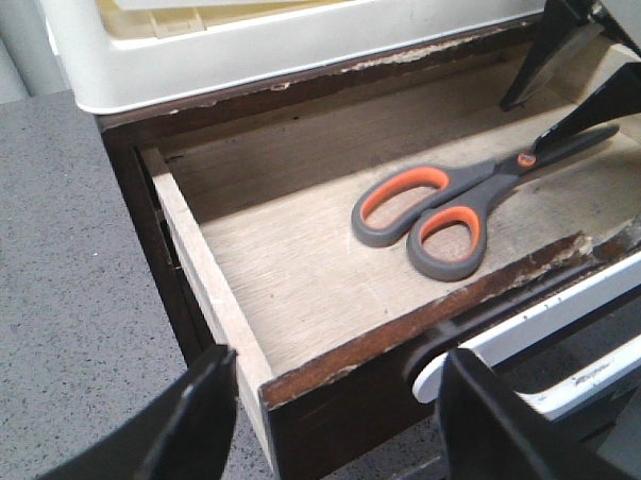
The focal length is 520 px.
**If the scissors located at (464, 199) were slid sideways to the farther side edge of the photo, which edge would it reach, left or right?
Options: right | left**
left

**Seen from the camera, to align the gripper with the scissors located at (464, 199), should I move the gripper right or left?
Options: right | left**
right

